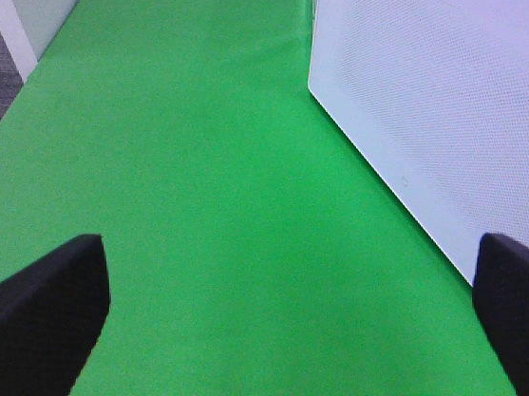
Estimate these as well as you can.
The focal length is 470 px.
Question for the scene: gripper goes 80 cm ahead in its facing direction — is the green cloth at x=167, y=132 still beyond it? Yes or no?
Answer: no
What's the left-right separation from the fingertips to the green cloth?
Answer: 12.3 cm left
